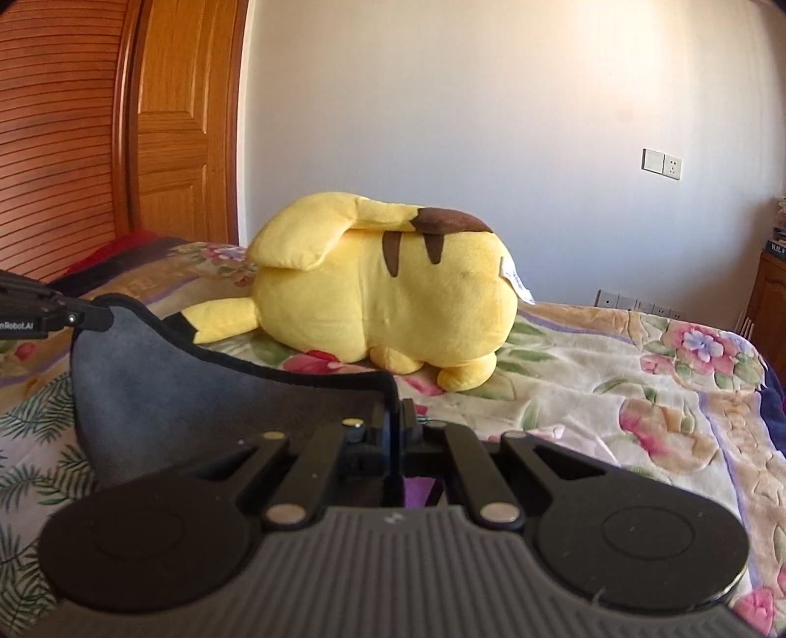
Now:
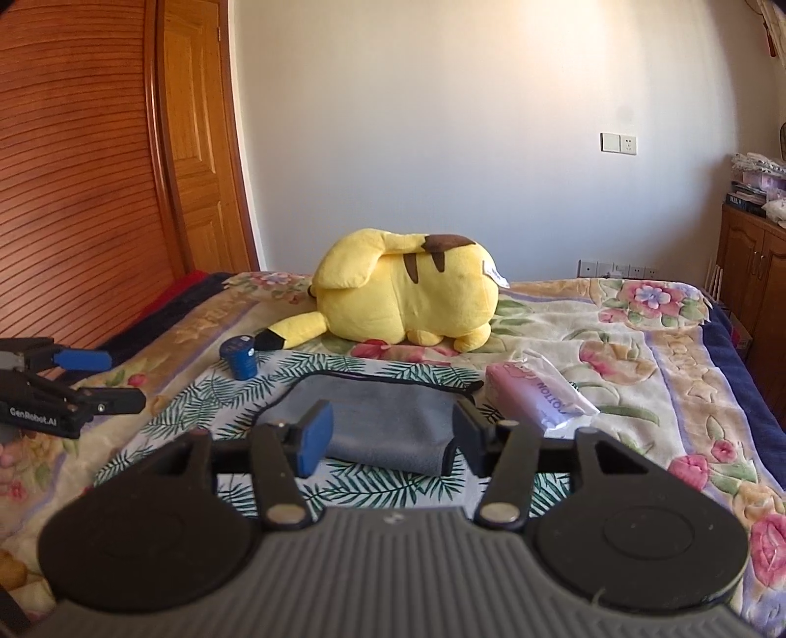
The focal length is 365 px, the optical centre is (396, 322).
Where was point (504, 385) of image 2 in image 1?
hidden
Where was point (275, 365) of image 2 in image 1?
hidden
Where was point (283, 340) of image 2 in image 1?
[194, 331]
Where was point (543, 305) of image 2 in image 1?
[568, 337]
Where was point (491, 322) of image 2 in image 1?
[499, 351]
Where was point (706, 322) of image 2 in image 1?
[762, 387]
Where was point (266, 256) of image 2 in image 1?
[248, 235]
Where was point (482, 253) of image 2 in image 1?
[500, 246]
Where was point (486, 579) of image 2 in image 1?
on the gripper
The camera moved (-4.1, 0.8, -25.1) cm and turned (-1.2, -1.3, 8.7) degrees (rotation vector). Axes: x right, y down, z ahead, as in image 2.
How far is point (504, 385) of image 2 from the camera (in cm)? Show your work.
Same point in image 1: hidden, so can't triangulate
Depth ≈ 48.3 cm
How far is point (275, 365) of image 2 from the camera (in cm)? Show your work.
Same point in image 1: hidden, so can't triangulate
Depth ≈ 66.4 cm
